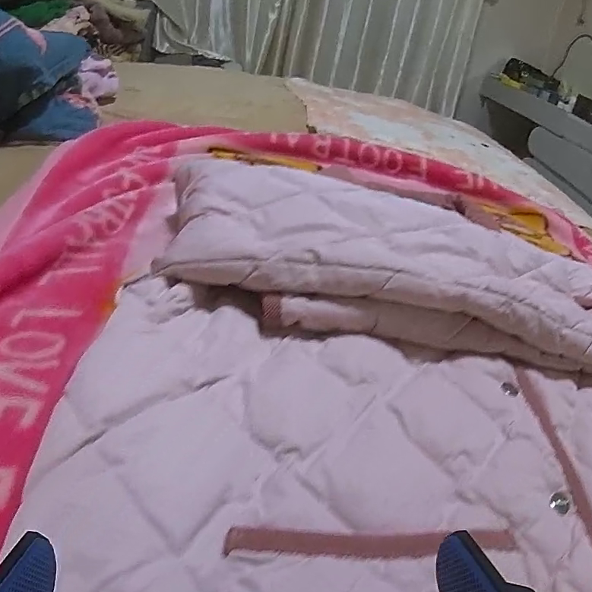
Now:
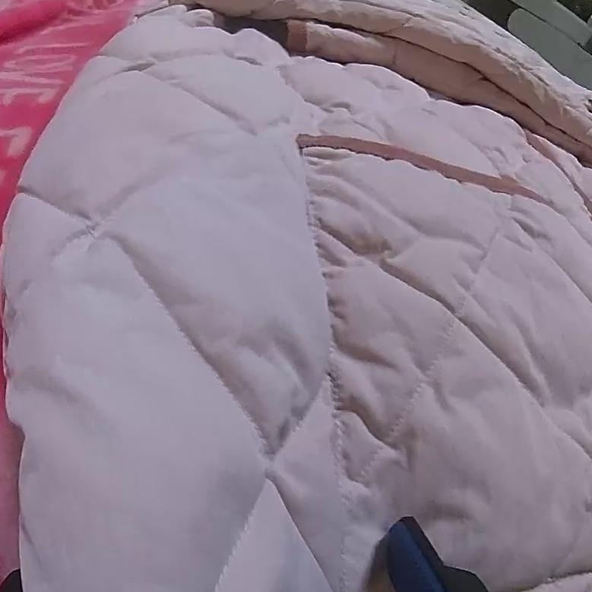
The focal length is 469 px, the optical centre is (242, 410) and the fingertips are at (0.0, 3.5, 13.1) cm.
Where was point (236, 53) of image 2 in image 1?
[198, 379]
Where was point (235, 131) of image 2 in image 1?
[163, 555]
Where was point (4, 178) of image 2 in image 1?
out of view
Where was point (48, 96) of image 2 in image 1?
[32, 415]
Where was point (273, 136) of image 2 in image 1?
[195, 552]
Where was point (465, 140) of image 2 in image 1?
[422, 457]
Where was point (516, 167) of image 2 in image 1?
[481, 467]
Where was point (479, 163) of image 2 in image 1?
[428, 498]
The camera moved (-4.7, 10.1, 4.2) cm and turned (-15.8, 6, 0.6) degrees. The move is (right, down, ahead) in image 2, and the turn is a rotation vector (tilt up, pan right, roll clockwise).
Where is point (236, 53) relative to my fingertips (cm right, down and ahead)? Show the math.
Same point in image 1: (198, 379)
Lens distortion: too large to triangulate
Depth ~ 18.9 cm
Right of the camera ~ -0.3 cm
Down from the camera ~ -18.3 cm
Offset = (right, down, depth) - fingertips = (-0.3, -18.3, 18.9) - (0.0, 3.5, 13.1) = (-0.3, -21.8, 5.8) cm
Between the fingers? no
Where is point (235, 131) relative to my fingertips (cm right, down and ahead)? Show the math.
Same point in image 1: (163, 555)
Lens distortion: too large to triangulate
Depth ~ 13.6 cm
Right of the camera ~ -0.2 cm
Down from the camera ~ -9.2 cm
Offset = (right, down, depth) - fingertips = (-0.2, -9.2, 13.6) - (0.0, 3.5, 13.1) = (-0.2, -12.7, 0.5) cm
Between the fingers? no
